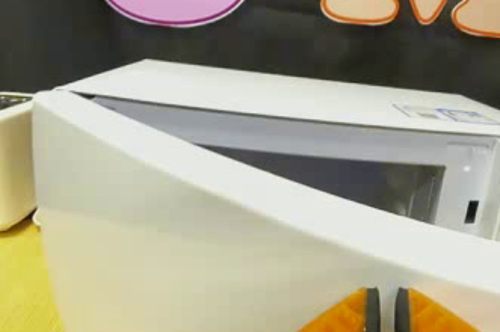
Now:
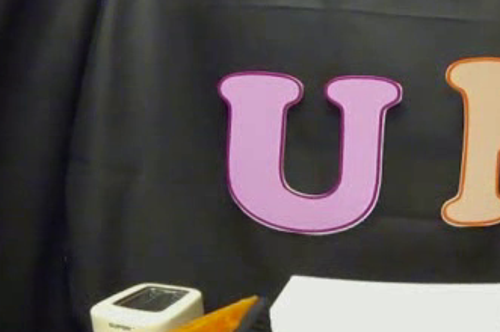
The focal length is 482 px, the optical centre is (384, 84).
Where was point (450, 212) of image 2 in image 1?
[331, 3]
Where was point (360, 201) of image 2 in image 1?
out of view
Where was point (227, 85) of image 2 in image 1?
out of view
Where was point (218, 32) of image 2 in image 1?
out of view
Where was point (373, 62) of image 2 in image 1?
out of view
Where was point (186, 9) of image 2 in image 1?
out of view
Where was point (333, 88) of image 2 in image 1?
out of view
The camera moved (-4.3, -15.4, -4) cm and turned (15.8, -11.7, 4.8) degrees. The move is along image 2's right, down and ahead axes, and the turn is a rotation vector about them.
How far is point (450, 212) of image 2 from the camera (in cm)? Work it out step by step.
Same point in image 1: (331, 3)
Lens distortion: too large to triangulate
Depth: about 71.7 cm
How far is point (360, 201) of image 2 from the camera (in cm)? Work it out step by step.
Same point in image 1: out of view, so can't triangulate
Depth: about 72.6 cm
